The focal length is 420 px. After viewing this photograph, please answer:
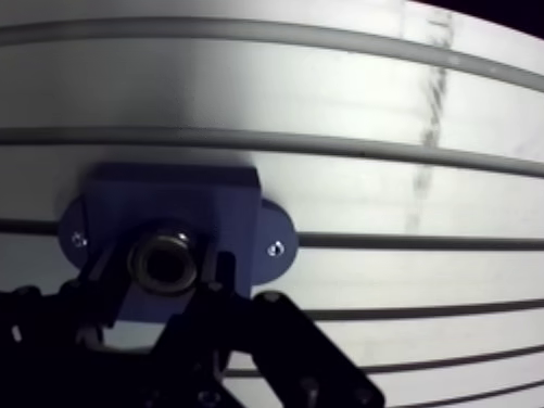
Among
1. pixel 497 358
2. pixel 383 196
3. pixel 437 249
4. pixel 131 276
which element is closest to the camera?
pixel 131 276

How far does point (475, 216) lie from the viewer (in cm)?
21.7

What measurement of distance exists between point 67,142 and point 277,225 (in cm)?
10.8

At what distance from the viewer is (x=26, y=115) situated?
0.168 m

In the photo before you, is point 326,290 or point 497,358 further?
point 497,358

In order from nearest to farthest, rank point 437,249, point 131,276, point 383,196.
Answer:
point 131,276 → point 383,196 → point 437,249

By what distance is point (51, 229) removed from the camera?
19.8 cm

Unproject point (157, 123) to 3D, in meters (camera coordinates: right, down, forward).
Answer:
(-0.050, -0.036, 0.178)

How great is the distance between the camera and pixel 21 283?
205 mm

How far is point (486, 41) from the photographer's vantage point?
0.177 meters

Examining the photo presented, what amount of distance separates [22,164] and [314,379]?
169 millimetres

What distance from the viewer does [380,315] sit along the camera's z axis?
9.64 inches

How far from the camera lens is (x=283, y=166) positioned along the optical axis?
19.4 centimetres

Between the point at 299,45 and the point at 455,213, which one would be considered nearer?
the point at 299,45

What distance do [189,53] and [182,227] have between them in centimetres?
7.5

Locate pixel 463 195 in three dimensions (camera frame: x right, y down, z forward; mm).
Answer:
(105, -5, 211)

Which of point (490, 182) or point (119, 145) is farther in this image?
point (490, 182)

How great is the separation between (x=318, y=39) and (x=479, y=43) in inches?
3.25

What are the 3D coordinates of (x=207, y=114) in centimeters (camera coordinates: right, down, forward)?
(-2.8, -4.0, 17.9)

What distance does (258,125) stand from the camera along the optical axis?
0.184 metres

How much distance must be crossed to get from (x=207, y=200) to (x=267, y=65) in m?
0.063

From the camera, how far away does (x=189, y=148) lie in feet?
0.607

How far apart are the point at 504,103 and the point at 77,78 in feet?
0.693
